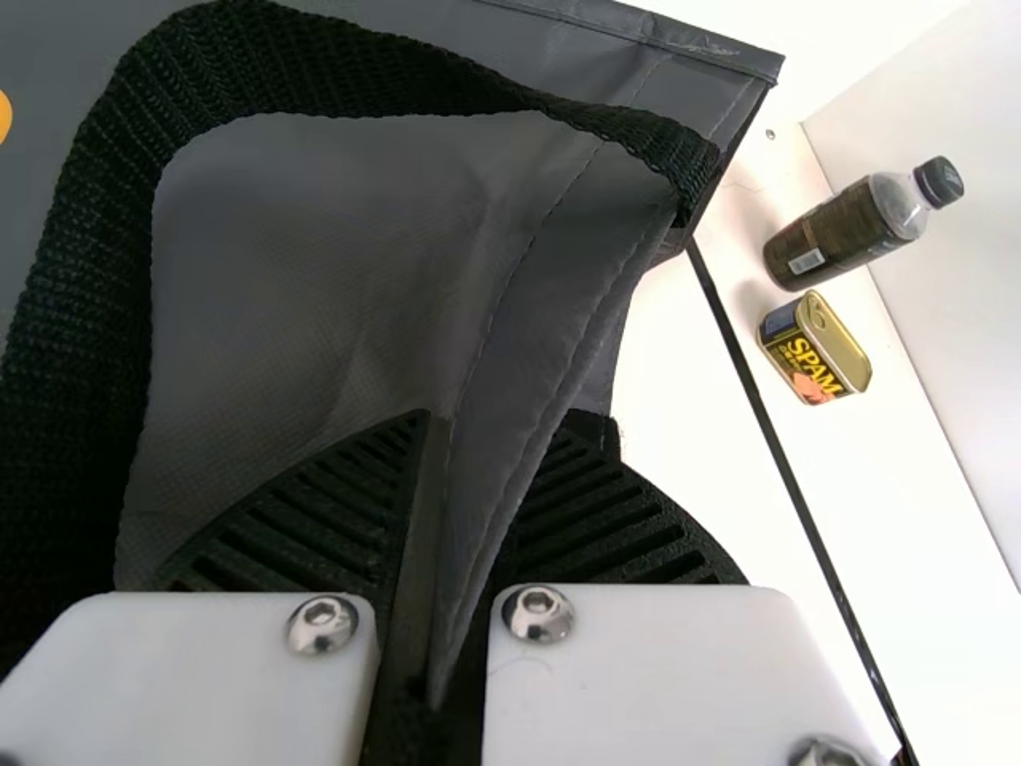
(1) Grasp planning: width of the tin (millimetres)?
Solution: approximately 68 mm
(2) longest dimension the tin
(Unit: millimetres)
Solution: approximately 96 mm
